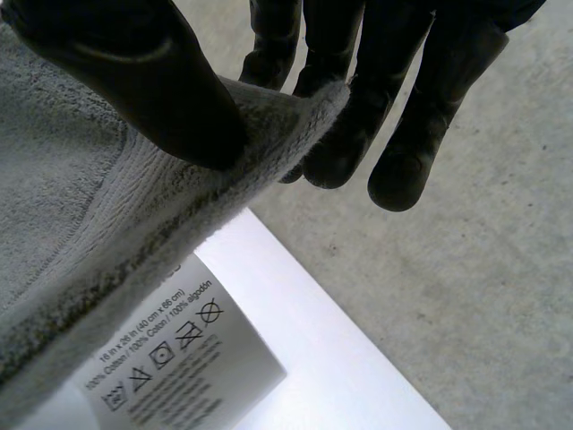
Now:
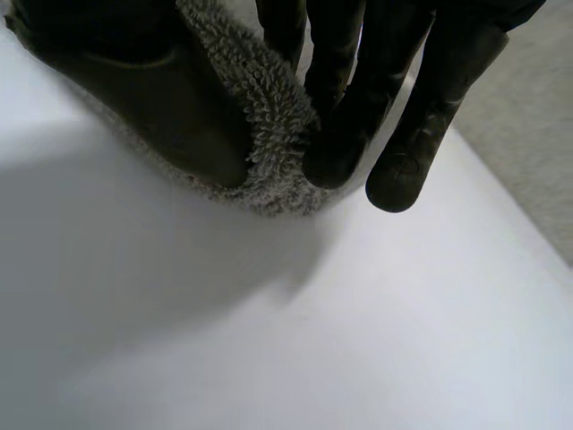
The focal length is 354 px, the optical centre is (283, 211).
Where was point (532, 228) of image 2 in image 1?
[396, 381]
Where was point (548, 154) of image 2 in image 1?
[398, 315]
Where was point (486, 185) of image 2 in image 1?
[349, 350]
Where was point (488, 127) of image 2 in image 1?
[352, 294]
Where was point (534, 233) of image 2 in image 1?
[398, 385]
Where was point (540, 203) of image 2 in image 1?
[402, 356]
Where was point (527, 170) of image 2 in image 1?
[387, 328]
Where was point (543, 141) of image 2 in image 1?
[392, 305]
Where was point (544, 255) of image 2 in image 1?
[401, 409]
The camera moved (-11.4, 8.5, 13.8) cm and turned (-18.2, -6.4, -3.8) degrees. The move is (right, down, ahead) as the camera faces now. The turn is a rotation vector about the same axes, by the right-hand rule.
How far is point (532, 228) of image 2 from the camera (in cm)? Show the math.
Same point in image 1: (396, 381)
Lens distortion: small
Without the rotation = (396, 381) rotated by (18.2, 6.4, 3.8) degrees = (421, 269)
Shift in x = 421 - 532 = -111 px
Pixels from centre = 421 - 283 = 138 px
Depth = (focal length * move right - pixels from centre * move ahead) / shift = (354 * (-11.4) - 138 * 13.8) / (-111) = (-4035.6 - 1904.4) / (-111) = -5940 / (-111) = 53.5 cm
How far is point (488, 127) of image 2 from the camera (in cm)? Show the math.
Same point in image 1: (352, 294)
Lens distortion: small
Without the rotation = (352, 294) rotated by (18.2, 6.4, 3.8) degrees = (390, 186)
Shift in x = 390 - 488 = -98 px
Pixels from centre = 390 - 283 = 107 px
Depth = (focal length * move right - pixels from centre * move ahead) / shift = (354 * (-11.4) - 107 * 13.8) / (-98) = (-4035.6 - 1476.6) / (-98) = -5512.2 / (-98) = 56.2 cm
